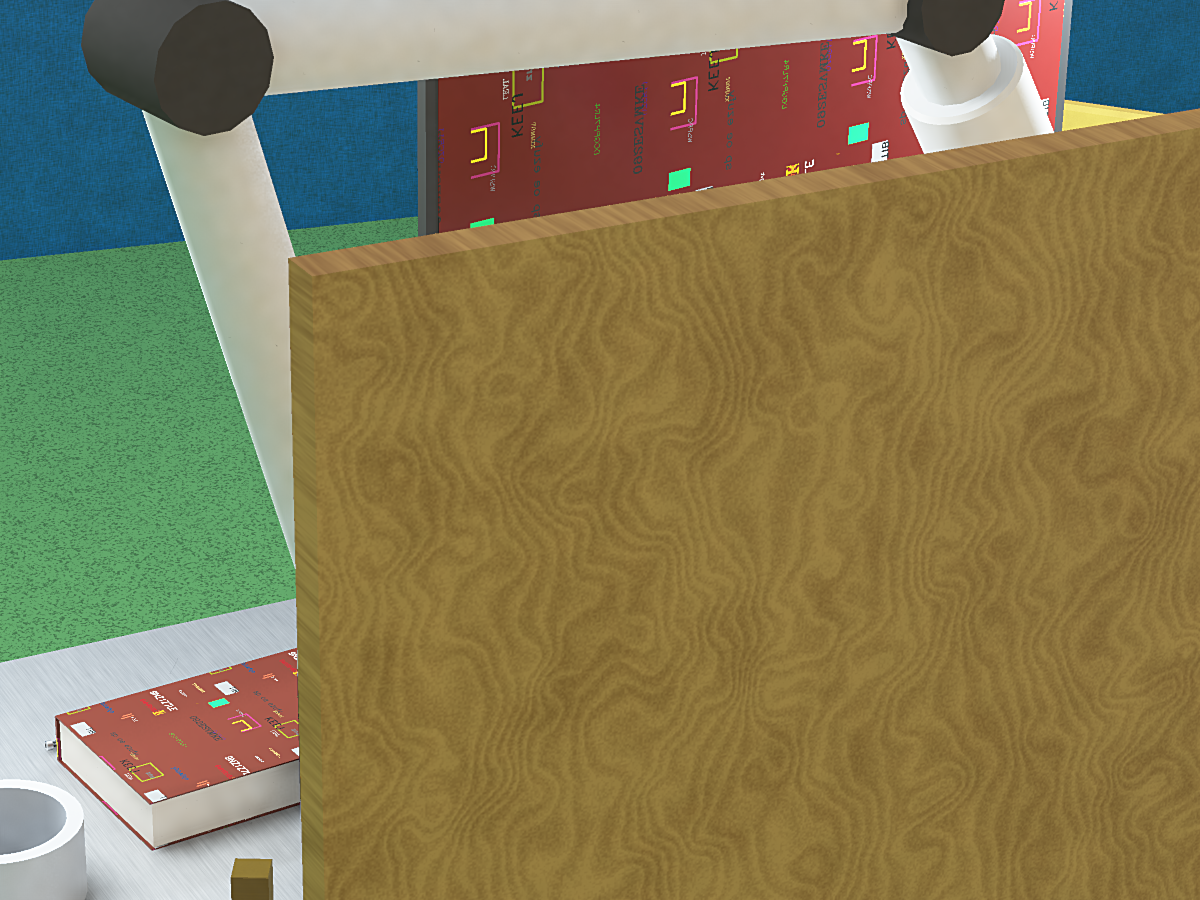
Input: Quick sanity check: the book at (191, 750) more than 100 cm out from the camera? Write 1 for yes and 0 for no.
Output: 1
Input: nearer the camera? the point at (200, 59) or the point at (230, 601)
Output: point at (200, 59)
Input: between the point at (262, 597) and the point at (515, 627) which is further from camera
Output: point at (262, 597)
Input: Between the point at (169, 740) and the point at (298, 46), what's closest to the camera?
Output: point at (298, 46)
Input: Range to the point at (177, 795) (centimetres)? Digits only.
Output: 183
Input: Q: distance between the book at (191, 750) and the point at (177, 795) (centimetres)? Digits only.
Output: 5
